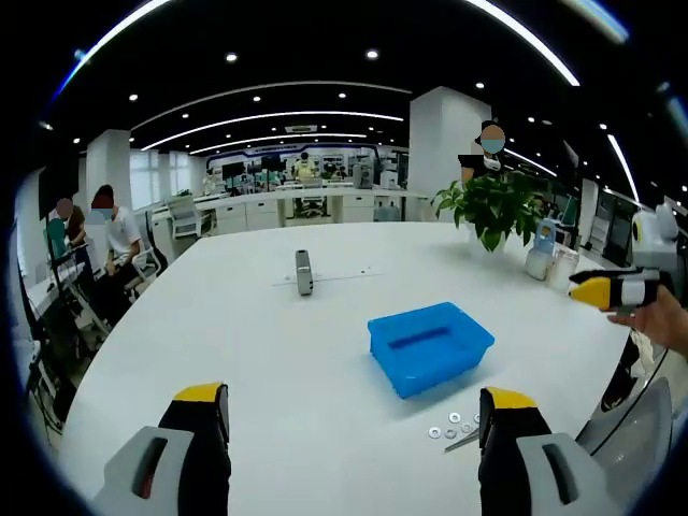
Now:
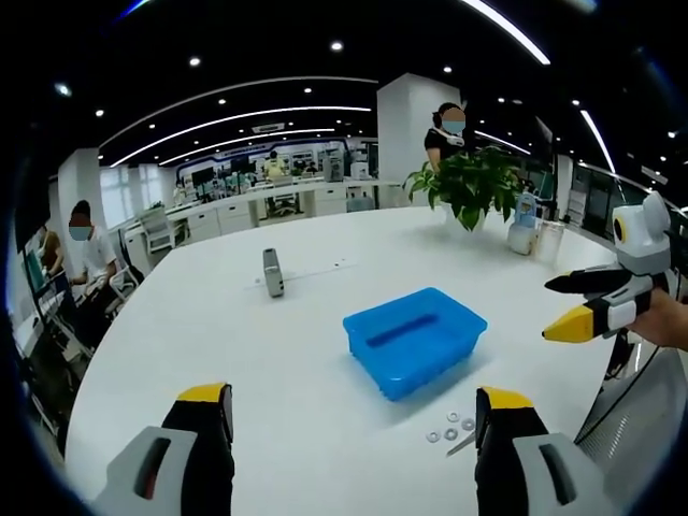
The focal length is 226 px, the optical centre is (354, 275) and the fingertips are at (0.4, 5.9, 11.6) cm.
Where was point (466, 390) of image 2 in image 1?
[469, 396]
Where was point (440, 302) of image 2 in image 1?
[455, 317]
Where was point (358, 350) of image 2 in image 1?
[377, 351]
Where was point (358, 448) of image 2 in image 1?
[367, 439]
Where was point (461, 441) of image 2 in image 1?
[459, 440]
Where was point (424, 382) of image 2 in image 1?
[433, 384]
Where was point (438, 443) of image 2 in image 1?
[438, 440]
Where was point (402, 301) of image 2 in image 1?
[421, 312]
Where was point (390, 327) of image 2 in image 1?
[408, 334]
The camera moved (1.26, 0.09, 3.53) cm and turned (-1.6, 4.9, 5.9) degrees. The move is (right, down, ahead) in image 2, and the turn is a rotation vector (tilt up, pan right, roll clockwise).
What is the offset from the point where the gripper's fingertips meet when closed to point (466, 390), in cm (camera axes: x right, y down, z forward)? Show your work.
In image 1: (469, 396)
Lens distortion: too large to triangulate
Depth ≈ 23.5 cm
Right of the camera ≈ 14.2 cm
Down from the camera ≈ 14.6 cm
Offset = (right, down, depth) - fingertips = (14.2, 14.6, 23.5) - (0.4, 5.9, 11.6) = (13.8, 8.7, 11.9) cm
If I closed now, would that point be between the fingertips? no
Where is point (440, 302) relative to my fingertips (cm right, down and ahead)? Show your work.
In image 1: (455, 317)
Lens distortion: small
Corrected for the turn = (455, 317) rotated by (1.6, -4.9, -5.9) degrees = (436, 300)
Parallax in x = 436 - 440 = -4 px, too small to triangulate
Depth ≈ 34.4 cm
Right of the camera ≈ 13.8 cm
Down from the camera ≈ 4.3 cm
Offset = (right, down, depth) - fingertips = (13.8, 4.3, 34.4) - (0.4, 5.9, 11.6) = (13.4, -1.6, 22.8) cm
If I closed now, would that point be between the fingertips? no
